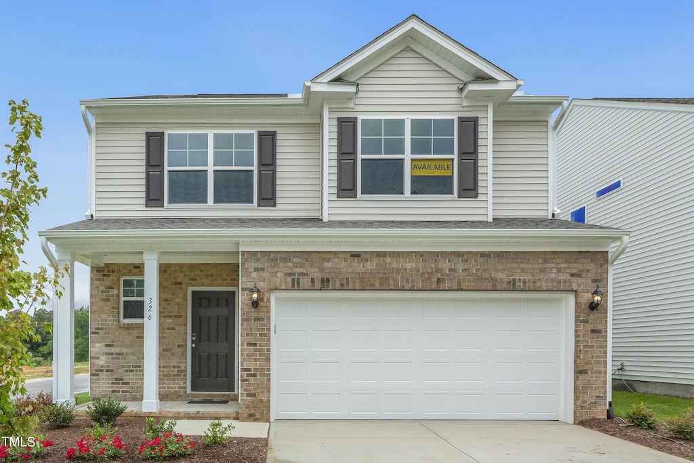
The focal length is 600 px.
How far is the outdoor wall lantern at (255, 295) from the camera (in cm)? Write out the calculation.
Endpoints: (256, 285), (253, 308)
Real size: about 36.8 cm
Size in the image = sqrt((256 - 253)^2 + (308 - 285)^2) = 23 px
Distance from the camera = focal length * real size / size in the image = 600 * 36.8 / 23 = 960.0 cm
